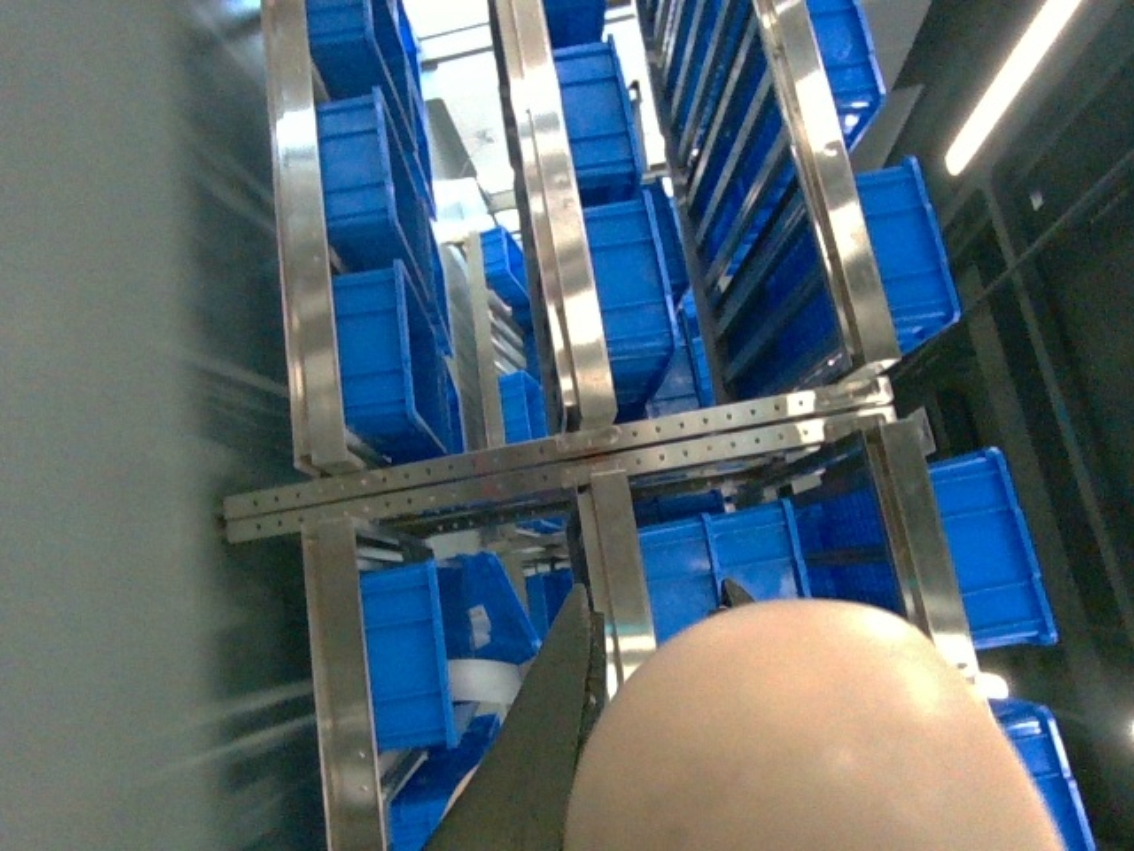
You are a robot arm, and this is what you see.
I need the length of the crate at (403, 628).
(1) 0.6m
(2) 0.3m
(2)
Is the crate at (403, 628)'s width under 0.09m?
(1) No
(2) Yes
(1)
